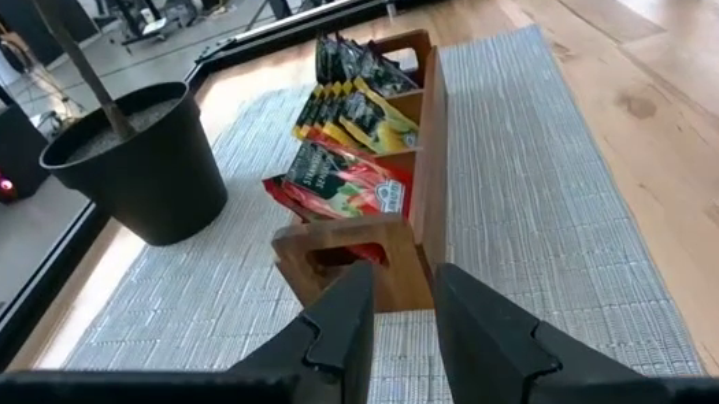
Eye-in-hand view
Input: How much further from the camera does point (143,36) appear to be than point (607,241) (inches)? Leave out the unit.
Output: 202.5
Input: Is it point (78,95) or point (480,49) that's farther from the camera?
Output: point (78,95)
Input: Estimate the camera's range to point (118,334). Answer in inches. Leave out the unit.
Output: 11.8
Input: Looking at this photo, what's the depth of point (63,200) (inches)? Leave out the unit.
Output: 113.7
Input: Give me the depth of point (237,136). Answer in inches. Leave out the unit.
Output: 19.4
Input: what's the real distance point (143,36) to point (480,49)
Answer in inches. Leave out the unit.
Output: 232.4
